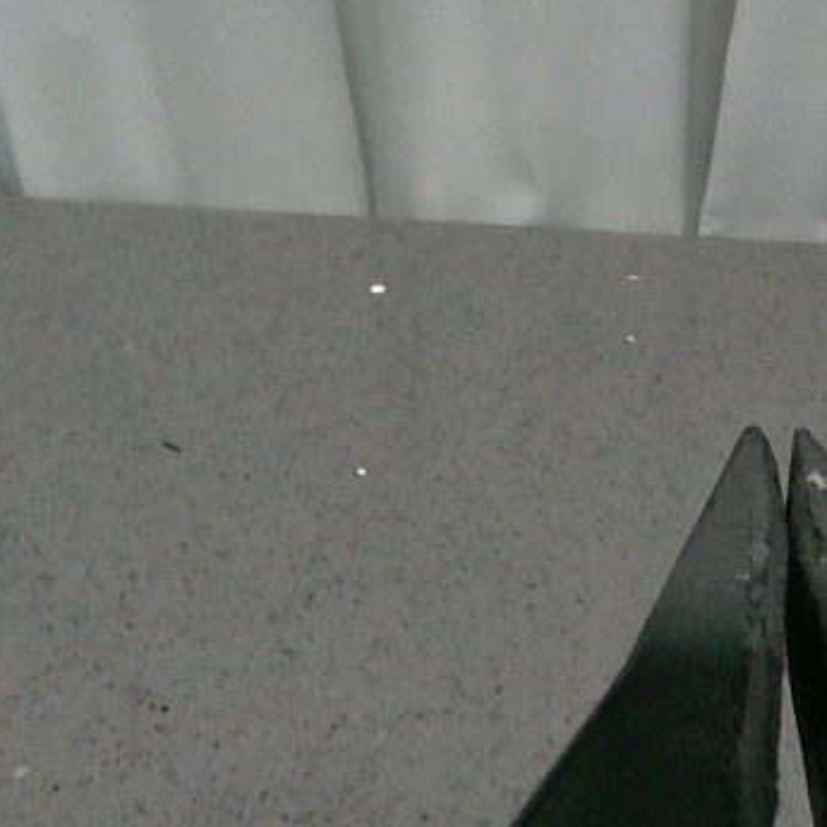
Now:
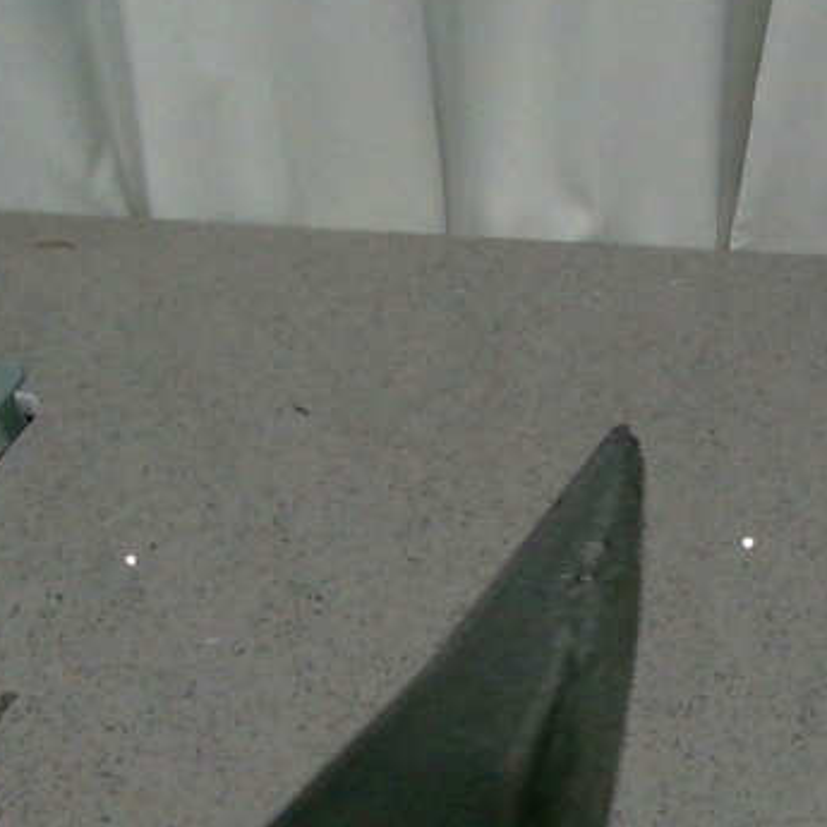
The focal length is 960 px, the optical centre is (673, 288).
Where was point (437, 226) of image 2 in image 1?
[358, 206]
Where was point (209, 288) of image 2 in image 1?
[81, 286]
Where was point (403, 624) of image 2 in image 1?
[267, 745]
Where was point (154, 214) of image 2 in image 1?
[27, 191]
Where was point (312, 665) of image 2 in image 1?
[143, 808]
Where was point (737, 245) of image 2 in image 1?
[707, 231]
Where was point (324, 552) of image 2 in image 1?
[178, 643]
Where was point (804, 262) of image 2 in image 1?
[785, 252]
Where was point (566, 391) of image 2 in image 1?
[495, 421]
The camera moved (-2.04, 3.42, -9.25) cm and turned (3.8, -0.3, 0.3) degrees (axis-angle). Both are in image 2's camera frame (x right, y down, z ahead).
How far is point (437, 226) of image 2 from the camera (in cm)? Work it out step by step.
In image 1: (358, 206)
Lens distortion: small
Corrected for the turn = (358, 206) rotated by (-3.8, 0.3, -0.3) degrees = (364, 272)
Shift in x = 364 - 437 = -73 px
Pixels from centre = 364 - 673 = -309 px
Depth = (focal length × move right - pixels from centre × move ahead) / shift = (960 × (-2.04) - (-309) × (-9.25)) / (-73) = (-1958.4 - 2858.25) / (-73) = -4816.65 / (-73) = 66.0 cm
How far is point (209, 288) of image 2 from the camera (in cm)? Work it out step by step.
In image 1: (81, 286)
Lens distortion: small
Corrected for the turn = (81, 286) rotated by (-3.8, 0.3, -0.3) degrees = (87, 353)
Shift in x = 87 - 209 = -122 px
Pixels from centre = 87 - 673 = -586 px
Depth = (focal length × move right - pixels from centre × move ahead) / shift = (960 × (-2.04) - (-586) × (-9.25)) / (-122) = (-1958.4 - 5420.5) / (-122) = -7378.9 / (-122) = 60.5 cm
